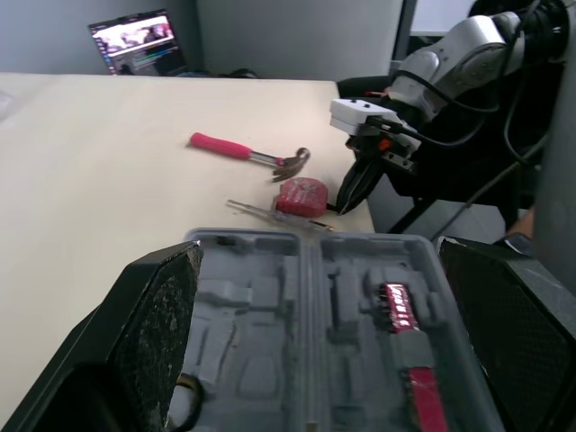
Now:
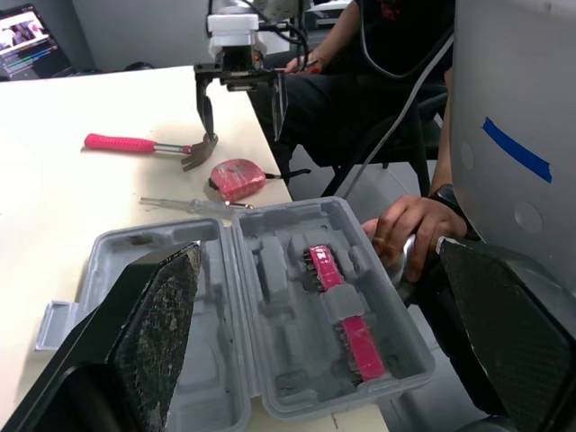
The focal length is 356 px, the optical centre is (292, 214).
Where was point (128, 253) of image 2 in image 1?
[212, 251]
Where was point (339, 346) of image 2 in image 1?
[403, 394]
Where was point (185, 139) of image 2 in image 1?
[281, 151]
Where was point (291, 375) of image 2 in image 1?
[348, 411]
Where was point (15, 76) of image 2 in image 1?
[139, 71]
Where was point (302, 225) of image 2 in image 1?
[382, 259]
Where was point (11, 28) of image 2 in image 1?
[145, 29]
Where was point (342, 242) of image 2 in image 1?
[421, 285]
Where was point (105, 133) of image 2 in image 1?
[209, 134]
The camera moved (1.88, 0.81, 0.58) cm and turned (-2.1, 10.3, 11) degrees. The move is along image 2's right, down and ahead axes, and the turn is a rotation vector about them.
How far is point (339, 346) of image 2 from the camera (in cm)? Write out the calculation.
In image 1: (403, 394)
Lens distortion: small
With the camera's turn undone = (403, 394) rotated by (2.1, -10.3, -11) degrees = (364, 353)
Parallax in x = 364 - 339 = 25 px
Pixels from centre = 364 - 292 = 72 px
Depth = (focal length · move right - pixels from centre · move ahead) / parallax = (356 · 1.88 - 72 · 0.58) / 25 = (669.28 - 41.76) / 25 = 627.52 / 25 = 25.1 cm
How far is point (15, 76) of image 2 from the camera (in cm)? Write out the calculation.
In image 1: (139, 71)
Lens distortion: small
With the camera's turn undone = (139, 71) rotated by (2.1, -10.3, -11) degrees = (23, 81)
Parallax in x = 23 - 15 = 8 px, too small to triangulate
Estimated depth ≈ 82.5 cm
